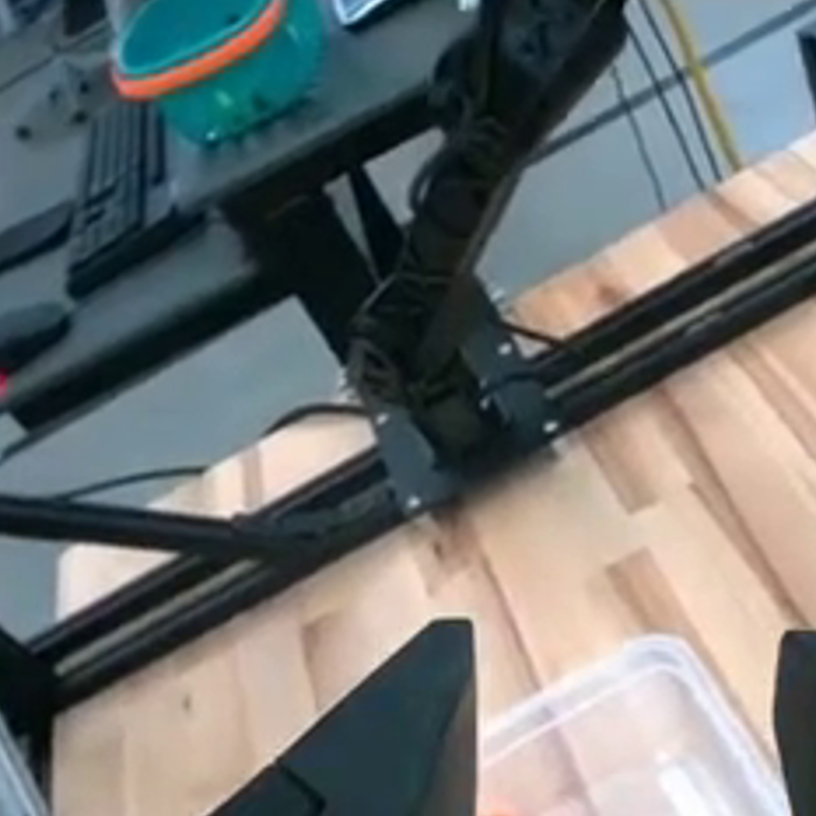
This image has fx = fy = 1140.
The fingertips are 42.6 cm off the work surface.
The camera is 51.4 cm above the work surface.
